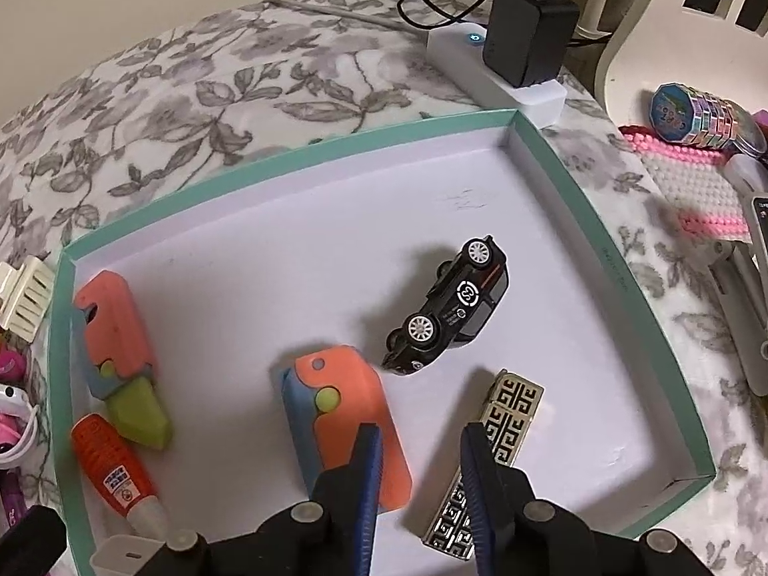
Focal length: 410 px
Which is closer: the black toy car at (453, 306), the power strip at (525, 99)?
black toy car
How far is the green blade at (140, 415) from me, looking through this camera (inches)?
6.1
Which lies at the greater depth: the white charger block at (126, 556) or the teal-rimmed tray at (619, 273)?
teal-rimmed tray
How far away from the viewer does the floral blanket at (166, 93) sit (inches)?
10.2
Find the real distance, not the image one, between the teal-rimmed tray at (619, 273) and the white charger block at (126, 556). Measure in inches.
10.0
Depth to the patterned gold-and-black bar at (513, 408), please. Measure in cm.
16.2
